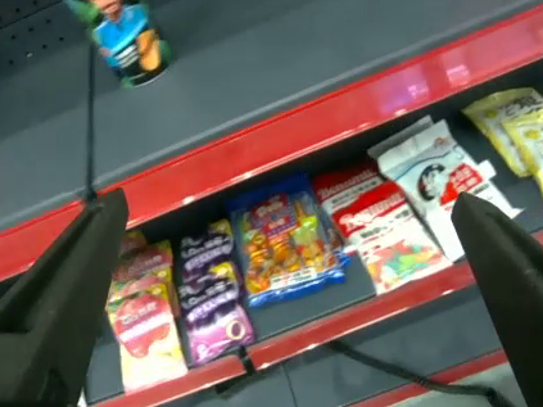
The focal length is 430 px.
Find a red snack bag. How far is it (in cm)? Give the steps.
Position in the image: (380, 225)
Edges: (363, 194), (414, 279)
Size in the image = √((414 − 363)² + (279 − 194)²) = 99 px
Real size ≈ 16.6 cm
Depth = focal length × real size / size in the image = 430 × 16.6 / 99 = 72.1 cm
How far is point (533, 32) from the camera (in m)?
0.338
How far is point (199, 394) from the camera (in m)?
1.060
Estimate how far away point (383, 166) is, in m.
0.740
